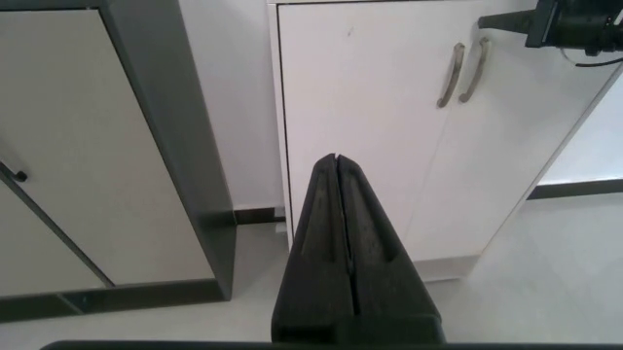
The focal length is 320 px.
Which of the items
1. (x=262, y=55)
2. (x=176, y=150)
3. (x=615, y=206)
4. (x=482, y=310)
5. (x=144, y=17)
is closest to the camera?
(x=144, y=17)

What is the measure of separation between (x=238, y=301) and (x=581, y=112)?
3.233 ft

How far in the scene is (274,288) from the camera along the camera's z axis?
1.034 metres

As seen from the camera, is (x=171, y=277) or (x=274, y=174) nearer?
(x=171, y=277)

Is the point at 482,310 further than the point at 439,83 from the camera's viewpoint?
Yes

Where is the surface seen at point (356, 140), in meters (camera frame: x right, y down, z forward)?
(0.083, -0.072, 0.568)

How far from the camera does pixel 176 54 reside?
61.7cm

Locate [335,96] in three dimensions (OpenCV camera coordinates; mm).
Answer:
(40, -132, 498)

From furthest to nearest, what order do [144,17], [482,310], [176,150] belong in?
[482,310] > [176,150] > [144,17]

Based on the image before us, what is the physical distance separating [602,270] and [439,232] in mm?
734

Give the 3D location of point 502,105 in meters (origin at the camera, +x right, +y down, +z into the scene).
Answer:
(0.335, -0.131, 0.547)

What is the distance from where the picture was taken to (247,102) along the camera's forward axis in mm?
844

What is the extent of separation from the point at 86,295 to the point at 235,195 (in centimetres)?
51.6

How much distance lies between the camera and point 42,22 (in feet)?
1.254

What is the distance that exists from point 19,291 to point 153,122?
2.364 feet

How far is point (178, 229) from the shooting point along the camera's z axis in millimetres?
701

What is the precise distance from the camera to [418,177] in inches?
25.75

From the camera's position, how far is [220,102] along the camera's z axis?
2.745ft

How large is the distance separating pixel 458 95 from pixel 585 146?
96.8 centimetres

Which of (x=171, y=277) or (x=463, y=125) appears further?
(x=171, y=277)

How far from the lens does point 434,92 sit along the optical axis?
0.510 meters

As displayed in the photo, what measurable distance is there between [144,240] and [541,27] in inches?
31.43

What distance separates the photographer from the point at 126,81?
44.4 centimetres
